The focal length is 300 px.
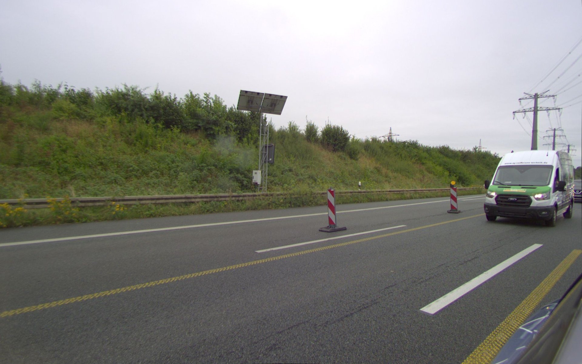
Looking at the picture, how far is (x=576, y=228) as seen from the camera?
361 inches

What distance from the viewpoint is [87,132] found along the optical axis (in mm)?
16773

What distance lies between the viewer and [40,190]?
1171 cm

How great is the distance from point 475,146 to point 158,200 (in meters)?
75.3

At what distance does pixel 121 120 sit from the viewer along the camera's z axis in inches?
770

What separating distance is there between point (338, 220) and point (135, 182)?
33.4ft

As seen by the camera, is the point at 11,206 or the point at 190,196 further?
the point at 190,196

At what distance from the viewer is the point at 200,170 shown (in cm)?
1835

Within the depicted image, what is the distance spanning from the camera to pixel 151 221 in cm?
1012

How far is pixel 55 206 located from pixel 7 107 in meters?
10.4

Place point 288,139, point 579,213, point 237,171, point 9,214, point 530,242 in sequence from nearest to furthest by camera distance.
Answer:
point 530,242
point 9,214
point 579,213
point 237,171
point 288,139

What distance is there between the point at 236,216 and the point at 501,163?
10.6 m

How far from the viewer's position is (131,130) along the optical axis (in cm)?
1863

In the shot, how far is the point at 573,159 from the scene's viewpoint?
12.6 metres

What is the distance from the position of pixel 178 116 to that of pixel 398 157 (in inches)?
1185

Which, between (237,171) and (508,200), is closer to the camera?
(508,200)

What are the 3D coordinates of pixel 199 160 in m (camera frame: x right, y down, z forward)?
(-5.32, -1.04, 18.22)

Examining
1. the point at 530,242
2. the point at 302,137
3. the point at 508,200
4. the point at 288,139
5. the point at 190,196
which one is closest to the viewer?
the point at 530,242

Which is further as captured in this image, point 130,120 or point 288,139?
point 288,139

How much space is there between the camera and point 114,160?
52.4 ft

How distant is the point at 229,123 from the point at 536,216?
764 inches

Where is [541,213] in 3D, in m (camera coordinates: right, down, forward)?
(8.27, 1.09, 9.79)

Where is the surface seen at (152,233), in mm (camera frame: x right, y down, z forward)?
(-3583, 1402, 7982)
